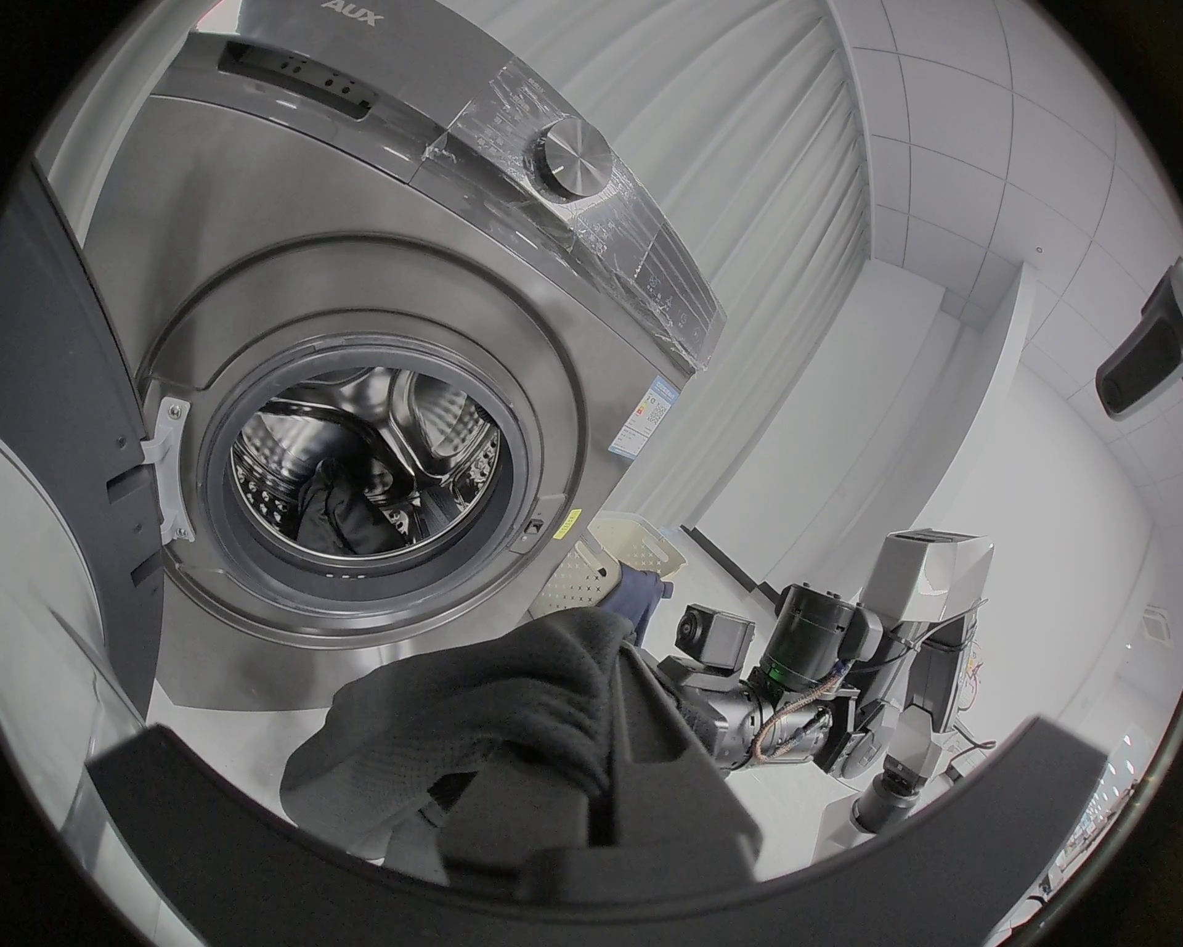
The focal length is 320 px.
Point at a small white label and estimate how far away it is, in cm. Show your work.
Pixel: (659, 399)
Edges: (620, 455), (669, 384)
Apparent span = sqrt((669 - 620)^2 + (455 - 384)^2) = 86 px
True span: about 11.1 cm
Distance = focal length * true span / apparent span = 320 * 11.1 / 86 = 41.3 cm
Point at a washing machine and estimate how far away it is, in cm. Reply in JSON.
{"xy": [363, 248], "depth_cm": 14.8}
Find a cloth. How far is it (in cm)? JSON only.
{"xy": [638, 593], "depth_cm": 69.2}
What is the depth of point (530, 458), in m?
0.335
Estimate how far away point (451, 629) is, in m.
0.431
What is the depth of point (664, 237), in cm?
25.7
